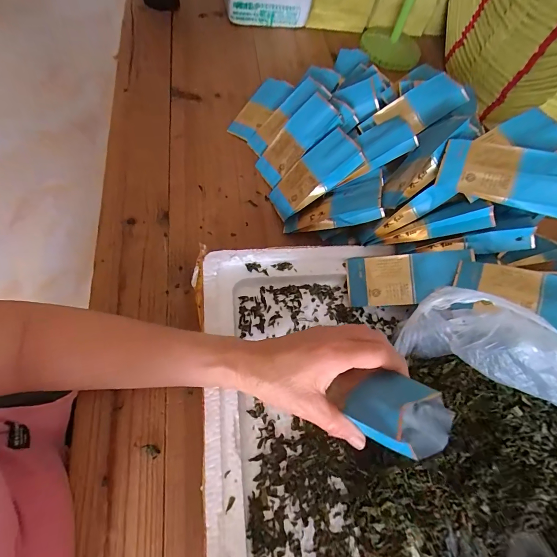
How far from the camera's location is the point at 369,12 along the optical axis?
687 mm

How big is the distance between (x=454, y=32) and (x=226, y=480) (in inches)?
36.34

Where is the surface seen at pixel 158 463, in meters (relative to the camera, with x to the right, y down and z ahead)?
(-0.113, 0.174, 0.305)

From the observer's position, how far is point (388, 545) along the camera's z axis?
278 millimetres

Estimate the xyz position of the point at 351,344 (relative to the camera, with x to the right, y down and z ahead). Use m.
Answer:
(0.058, 0.053, 0.259)

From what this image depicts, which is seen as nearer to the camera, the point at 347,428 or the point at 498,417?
the point at 347,428

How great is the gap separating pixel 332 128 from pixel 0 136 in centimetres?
135.1

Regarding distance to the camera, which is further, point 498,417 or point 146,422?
point 146,422

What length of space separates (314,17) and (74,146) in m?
1.042

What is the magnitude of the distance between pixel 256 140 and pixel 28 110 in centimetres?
134.5

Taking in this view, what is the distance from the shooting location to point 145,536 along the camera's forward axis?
28.2 centimetres

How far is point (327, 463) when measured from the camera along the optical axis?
30.3 cm

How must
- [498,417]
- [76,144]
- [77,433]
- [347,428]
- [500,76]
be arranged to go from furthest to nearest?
[76,144], [500,76], [77,433], [498,417], [347,428]

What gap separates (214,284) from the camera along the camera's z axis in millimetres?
343

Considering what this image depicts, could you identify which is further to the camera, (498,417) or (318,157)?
(318,157)

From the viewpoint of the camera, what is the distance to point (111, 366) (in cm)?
28.5

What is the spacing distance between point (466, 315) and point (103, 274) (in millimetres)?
390

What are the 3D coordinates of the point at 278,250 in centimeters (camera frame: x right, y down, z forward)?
(0.0, -3.2, 36.5)

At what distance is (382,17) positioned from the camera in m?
0.681

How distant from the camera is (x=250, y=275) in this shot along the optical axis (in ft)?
1.169

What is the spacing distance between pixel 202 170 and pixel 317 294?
253 mm

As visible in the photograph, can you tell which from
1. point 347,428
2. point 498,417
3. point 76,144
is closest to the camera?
point 347,428

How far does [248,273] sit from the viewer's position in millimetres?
356
